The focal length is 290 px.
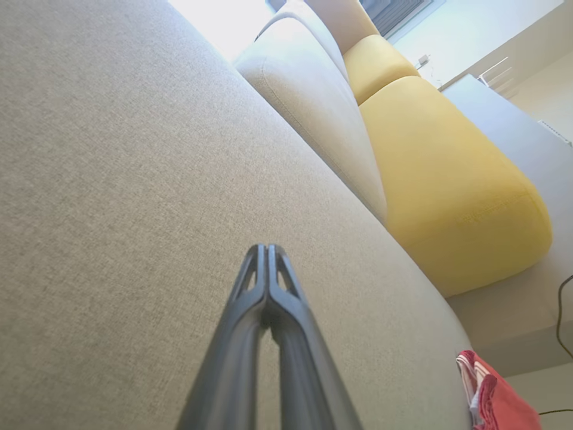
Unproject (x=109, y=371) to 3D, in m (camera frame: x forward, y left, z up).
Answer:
(0.136, 0.087, -0.077)

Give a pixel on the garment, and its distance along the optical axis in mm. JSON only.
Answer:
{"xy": [495, 400], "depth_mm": 438}

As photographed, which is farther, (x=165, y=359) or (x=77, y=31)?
(x=77, y=31)

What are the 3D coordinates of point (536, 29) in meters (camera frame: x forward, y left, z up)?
(1.538, -1.330, 0.985)

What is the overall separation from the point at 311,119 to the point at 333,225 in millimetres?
394

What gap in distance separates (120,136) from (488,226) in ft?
2.817

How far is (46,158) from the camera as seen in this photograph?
0.147m

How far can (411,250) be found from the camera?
0.850m

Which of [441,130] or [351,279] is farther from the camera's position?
[441,130]

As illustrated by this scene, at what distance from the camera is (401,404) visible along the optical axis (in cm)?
31.2

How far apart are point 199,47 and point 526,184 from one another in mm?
826

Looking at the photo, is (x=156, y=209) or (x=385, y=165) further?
(x=385, y=165)

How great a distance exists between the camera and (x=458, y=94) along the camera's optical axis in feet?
5.196

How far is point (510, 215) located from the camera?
750 mm

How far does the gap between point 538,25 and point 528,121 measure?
2.650 ft

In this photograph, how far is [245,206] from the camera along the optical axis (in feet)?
0.831

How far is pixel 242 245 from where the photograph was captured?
229mm

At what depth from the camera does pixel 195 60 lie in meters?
0.323
